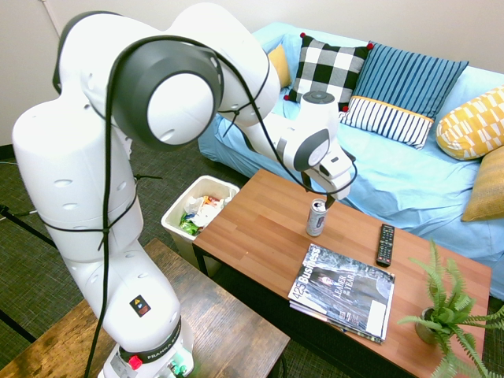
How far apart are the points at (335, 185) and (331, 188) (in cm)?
4.1
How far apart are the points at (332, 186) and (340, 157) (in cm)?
7.6
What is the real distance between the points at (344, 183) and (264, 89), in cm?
39.0
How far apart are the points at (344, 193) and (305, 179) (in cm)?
16.2
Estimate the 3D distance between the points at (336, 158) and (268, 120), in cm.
18.9
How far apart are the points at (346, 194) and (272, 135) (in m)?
0.253
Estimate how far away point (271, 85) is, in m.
0.445
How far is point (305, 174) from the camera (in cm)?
88.4
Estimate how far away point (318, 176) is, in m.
0.810
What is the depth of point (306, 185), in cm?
91.7
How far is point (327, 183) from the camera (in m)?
0.783
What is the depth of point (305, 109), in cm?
64.7
